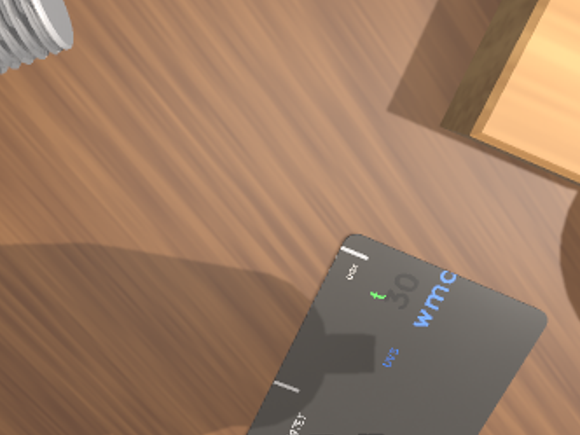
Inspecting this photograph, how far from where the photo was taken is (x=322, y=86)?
0.401ft

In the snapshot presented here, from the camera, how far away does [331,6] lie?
0.387 ft

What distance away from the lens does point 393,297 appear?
0.136 meters

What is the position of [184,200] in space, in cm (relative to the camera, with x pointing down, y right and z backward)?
(-0.4, -2.4, -12.6)

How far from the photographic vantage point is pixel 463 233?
0.440 ft

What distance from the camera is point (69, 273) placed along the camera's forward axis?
0.127 meters

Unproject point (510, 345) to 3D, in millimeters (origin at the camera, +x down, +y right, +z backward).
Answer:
(31, 53, -142)

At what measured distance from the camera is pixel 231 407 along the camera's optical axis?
0.140 meters

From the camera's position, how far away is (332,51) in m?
0.120

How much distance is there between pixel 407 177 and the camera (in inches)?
5.09

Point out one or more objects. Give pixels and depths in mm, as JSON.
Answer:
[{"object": "card", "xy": [379, 374], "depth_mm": 141}]
